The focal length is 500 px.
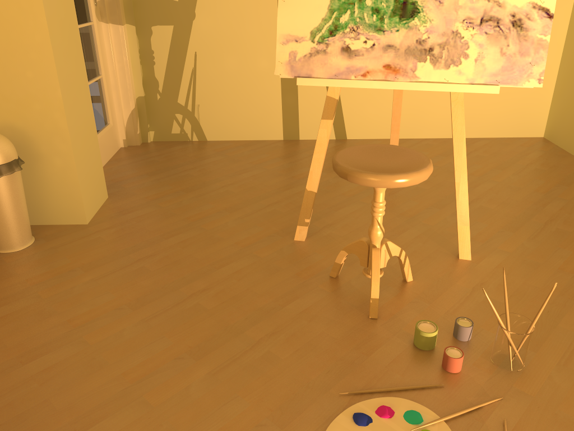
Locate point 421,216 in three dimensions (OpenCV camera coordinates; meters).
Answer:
(0.69, 0.01, 2.57)

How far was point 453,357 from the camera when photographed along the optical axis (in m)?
1.55

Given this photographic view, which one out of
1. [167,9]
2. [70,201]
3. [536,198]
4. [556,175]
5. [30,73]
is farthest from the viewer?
[167,9]

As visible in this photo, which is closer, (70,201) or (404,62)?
(404,62)

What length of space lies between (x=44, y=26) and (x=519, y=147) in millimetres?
3107

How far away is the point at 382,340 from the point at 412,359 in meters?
0.12

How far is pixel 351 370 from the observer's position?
1.57 metres

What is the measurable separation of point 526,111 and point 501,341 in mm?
2728

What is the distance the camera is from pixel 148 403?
146 centimetres

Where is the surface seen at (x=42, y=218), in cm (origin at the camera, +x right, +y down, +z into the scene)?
(-122, 2, 249)

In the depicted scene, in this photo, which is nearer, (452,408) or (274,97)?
(452,408)

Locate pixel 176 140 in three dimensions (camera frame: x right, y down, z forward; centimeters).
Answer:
(-84, -57, 377)

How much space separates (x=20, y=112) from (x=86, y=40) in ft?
3.26

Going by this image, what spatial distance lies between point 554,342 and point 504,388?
33 cm

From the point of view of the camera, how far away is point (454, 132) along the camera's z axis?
206 cm

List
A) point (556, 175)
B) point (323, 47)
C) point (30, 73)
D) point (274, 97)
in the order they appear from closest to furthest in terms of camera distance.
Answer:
point (323, 47)
point (30, 73)
point (556, 175)
point (274, 97)

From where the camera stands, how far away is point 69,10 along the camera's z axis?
91.8 inches

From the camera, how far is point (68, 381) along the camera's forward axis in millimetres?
1536

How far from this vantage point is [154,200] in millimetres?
2782

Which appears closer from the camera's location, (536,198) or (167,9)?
(536,198)

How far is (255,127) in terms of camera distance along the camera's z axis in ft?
12.3

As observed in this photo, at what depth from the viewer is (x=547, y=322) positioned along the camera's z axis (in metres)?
1.78

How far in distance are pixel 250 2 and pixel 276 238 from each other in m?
1.85
